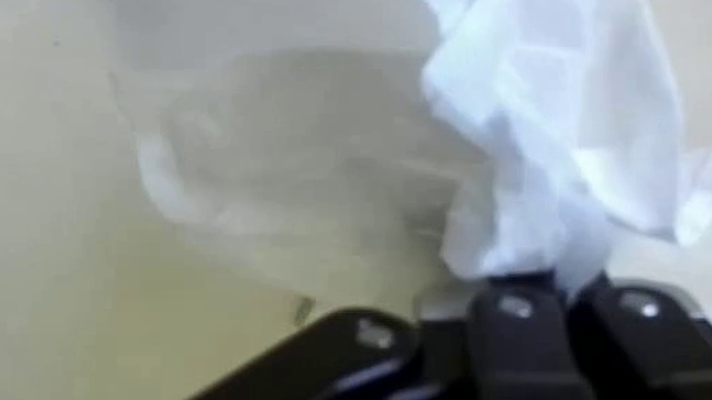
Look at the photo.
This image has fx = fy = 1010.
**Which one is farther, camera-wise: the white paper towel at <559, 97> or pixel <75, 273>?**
pixel <75, 273>

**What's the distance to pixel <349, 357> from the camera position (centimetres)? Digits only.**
11.6

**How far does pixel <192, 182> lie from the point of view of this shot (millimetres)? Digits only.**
166

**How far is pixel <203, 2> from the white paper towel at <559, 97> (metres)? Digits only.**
0.072

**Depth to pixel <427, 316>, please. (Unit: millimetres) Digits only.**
142

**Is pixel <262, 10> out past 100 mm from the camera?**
Yes

